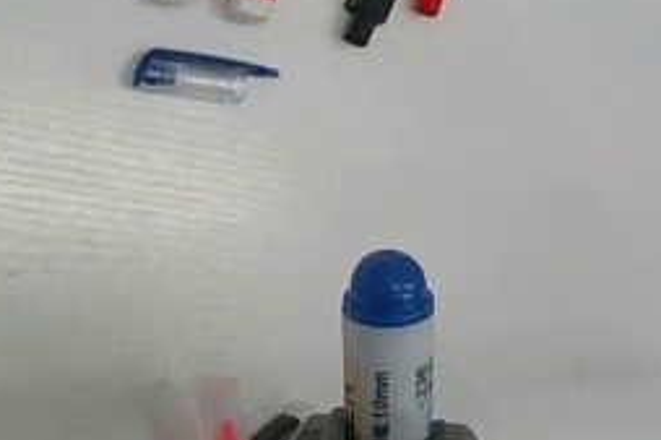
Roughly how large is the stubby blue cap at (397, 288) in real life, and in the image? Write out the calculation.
Actual size ≈ 1.0 cm
Endpoints: (347, 288), (430, 288)
Apparent size = 430 - 347 = 83 px
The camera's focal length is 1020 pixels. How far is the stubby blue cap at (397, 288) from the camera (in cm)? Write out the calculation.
Depth = focal length * actual size / apparent size = 1020 * 1.0 / 83 = 12.3 cm
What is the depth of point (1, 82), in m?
0.281
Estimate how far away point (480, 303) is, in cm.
40.7
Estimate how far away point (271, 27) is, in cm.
33.6
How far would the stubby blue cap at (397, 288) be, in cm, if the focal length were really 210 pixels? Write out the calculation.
Depth = focal length * actual size / apparent size = 210 * 1.0 / 83 = 2.5 cm
